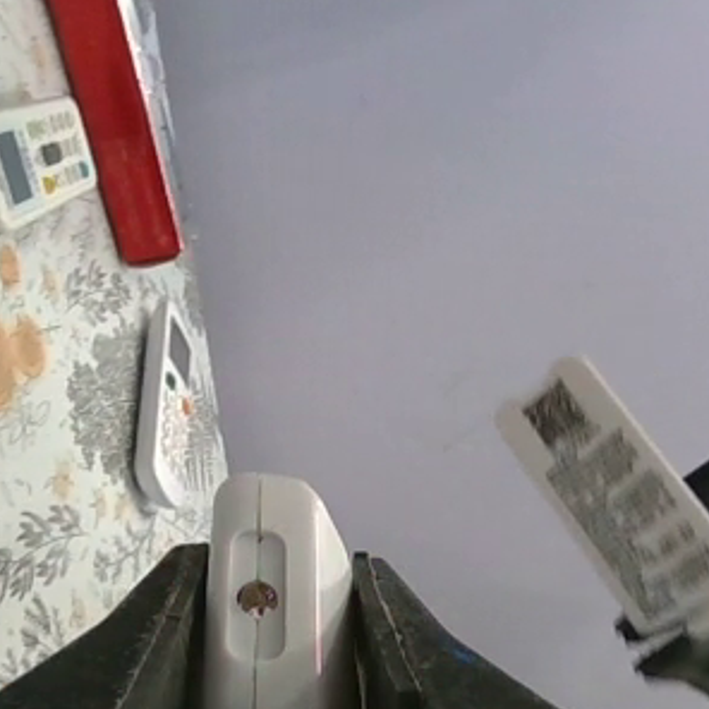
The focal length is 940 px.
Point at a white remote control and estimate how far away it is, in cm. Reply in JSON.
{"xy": [17, 159], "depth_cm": 40.7}
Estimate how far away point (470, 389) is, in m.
0.78
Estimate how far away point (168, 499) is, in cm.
55.7
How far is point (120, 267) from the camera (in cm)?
58.8
